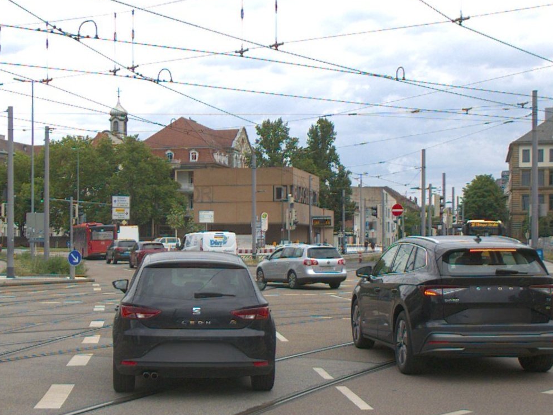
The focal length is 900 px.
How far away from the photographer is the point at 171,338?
335 inches

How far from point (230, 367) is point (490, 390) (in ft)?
9.50

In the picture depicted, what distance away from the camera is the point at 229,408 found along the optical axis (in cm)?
859

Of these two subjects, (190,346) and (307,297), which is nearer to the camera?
(190,346)

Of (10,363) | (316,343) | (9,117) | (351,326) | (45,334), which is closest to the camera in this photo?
(10,363)

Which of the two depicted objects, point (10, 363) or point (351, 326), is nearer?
point (10, 363)

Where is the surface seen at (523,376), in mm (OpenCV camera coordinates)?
(2857, 1863, 10586)

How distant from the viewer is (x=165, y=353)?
8.56 metres

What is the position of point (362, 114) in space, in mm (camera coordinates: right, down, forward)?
(2994, -3100, 32034)

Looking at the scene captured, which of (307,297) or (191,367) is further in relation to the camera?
(307,297)

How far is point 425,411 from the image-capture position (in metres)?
8.32

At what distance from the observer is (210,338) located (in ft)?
27.9

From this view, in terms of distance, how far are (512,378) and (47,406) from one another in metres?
5.18

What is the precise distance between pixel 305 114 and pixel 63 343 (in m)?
19.3

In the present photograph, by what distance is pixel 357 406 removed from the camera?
337 inches

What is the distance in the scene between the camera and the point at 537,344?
994cm

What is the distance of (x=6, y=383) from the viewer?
384 inches

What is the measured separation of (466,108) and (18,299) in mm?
14629

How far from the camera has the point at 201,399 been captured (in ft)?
29.3

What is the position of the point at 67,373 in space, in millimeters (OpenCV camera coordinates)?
(-2453, 1860, 10419)

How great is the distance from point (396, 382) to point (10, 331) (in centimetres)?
828

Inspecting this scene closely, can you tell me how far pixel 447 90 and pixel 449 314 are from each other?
49.4ft

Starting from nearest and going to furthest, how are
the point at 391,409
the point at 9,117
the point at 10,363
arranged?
the point at 391,409
the point at 10,363
the point at 9,117
